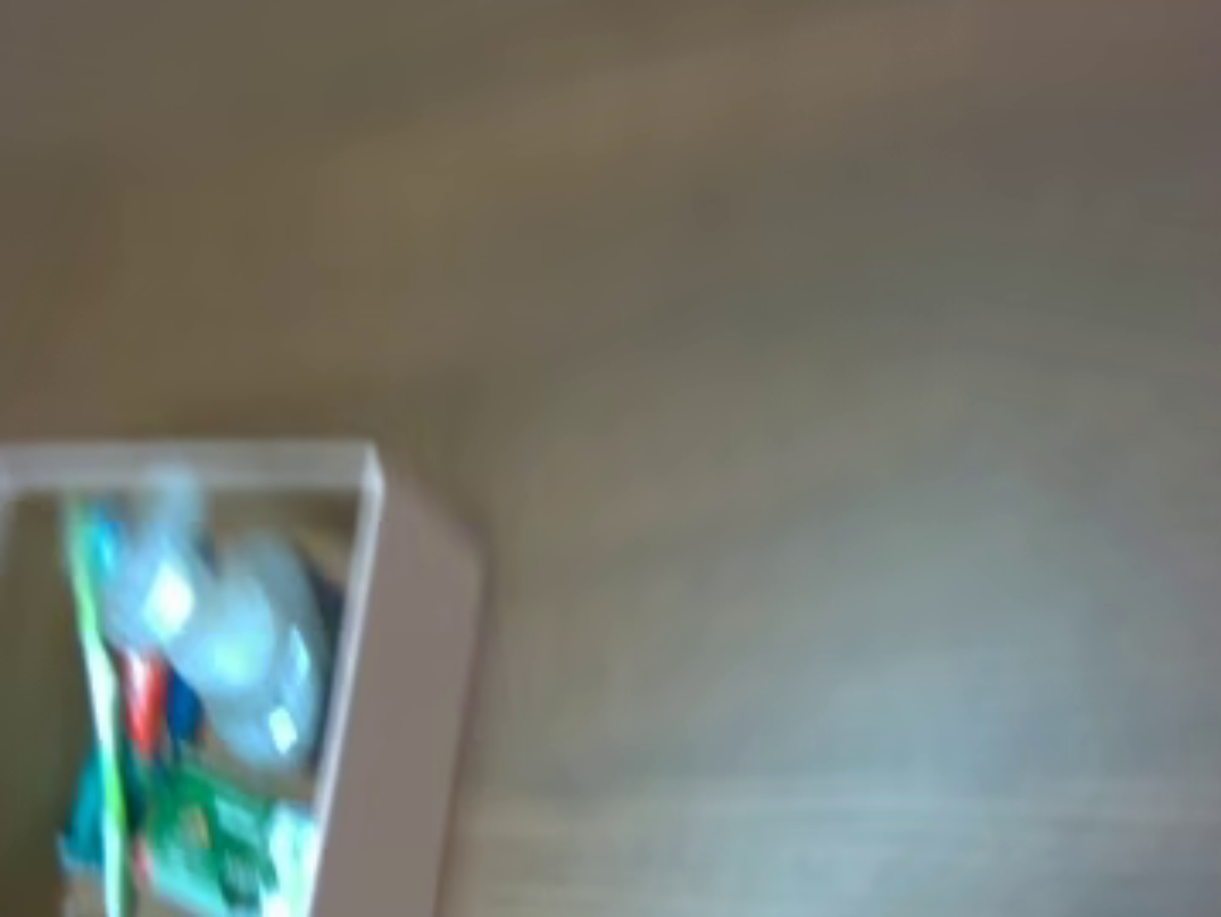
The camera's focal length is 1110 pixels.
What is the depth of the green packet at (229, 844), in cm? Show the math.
Actual size ≈ 5.4 cm
Edges: (194, 912), (256, 794)
Size in the image = √((256 − 194)² + (912 − 794)²) = 133 px
Depth = focal length × actual size / size in the image = 1110 × 5.4 / 133 = 45.1 cm
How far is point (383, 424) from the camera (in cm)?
53.7
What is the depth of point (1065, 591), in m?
0.412
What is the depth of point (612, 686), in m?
0.458
